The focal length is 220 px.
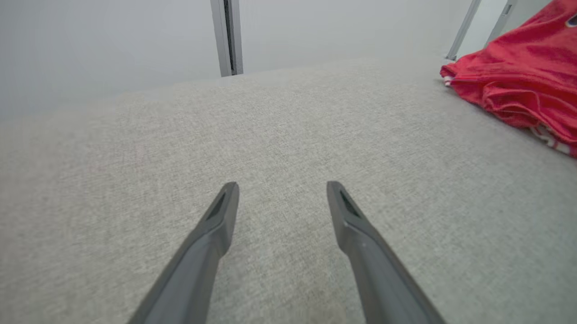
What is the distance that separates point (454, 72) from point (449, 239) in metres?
0.260

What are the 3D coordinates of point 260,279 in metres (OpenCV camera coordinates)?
(-0.013, 0.050, 0.103)

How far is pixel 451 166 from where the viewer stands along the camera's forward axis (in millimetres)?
168

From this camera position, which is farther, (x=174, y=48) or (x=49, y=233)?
(x=174, y=48)

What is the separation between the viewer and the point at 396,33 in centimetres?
78.9

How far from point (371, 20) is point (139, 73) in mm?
697

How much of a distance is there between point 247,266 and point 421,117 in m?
0.214

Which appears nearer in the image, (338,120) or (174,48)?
(338,120)

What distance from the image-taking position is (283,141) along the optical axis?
18.1cm

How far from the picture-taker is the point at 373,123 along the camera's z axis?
205 millimetres

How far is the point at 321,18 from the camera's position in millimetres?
622

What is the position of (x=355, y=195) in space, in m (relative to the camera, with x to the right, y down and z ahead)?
(0.042, 0.015, 0.140)

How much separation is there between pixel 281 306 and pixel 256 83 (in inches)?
9.67

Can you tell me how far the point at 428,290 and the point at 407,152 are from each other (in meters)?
0.106

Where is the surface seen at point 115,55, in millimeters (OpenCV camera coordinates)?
(-358, -241, 442)

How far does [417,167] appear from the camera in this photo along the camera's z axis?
0.535 feet

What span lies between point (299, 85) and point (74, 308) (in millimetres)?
264

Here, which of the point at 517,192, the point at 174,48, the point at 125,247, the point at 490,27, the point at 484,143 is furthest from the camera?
the point at 490,27

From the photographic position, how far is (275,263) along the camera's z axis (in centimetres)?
10.8

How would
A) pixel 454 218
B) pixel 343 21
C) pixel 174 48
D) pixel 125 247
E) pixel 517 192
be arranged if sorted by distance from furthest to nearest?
pixel 343 21 > pixel 174 48 > pixel 517 192 > pixel 454 218 > pixel 125 247

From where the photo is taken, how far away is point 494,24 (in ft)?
2.945

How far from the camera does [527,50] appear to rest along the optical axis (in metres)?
0.230

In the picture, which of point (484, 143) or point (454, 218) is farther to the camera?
point (484, 143)
